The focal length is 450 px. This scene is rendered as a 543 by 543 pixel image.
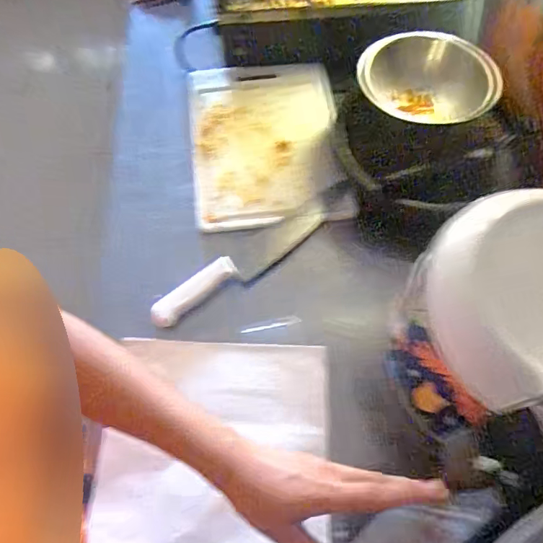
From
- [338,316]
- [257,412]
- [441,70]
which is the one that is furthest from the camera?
[441,70]

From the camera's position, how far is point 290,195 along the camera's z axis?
2.311ft

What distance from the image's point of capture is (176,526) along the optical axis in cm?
51.5

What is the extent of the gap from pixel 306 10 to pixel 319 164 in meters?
0.265

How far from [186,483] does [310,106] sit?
604 mm

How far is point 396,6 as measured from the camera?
0.754 m

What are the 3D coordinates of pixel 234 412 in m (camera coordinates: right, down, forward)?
(-0.047, 0.174, 0.566)

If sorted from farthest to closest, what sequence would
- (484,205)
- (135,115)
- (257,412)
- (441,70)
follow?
1. (135,115)
2. (441,70)
3. (257,412)
4. (484,205)

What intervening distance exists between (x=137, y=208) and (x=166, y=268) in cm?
13.0

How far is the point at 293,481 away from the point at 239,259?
364 mm

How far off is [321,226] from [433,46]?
320 millimetres

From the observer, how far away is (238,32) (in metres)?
0.788

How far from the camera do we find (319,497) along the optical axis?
1.110 feet

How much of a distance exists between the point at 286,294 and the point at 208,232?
15.6 centimetres

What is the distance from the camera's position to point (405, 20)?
0.778 metres

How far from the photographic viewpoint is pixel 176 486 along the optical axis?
0.534 metres

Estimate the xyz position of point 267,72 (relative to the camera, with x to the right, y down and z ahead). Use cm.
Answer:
(-0.8, -36.9, 82.9)

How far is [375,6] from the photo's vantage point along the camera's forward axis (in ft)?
2.456

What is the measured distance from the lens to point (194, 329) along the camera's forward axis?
0.612 metres

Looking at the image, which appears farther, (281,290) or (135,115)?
(135,115)

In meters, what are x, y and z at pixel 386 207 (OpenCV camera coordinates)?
(0.167, -0.094, 0.664)

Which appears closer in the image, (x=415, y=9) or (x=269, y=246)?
(x=269, y=246)

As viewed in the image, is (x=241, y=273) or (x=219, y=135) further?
(x=219, y=135)
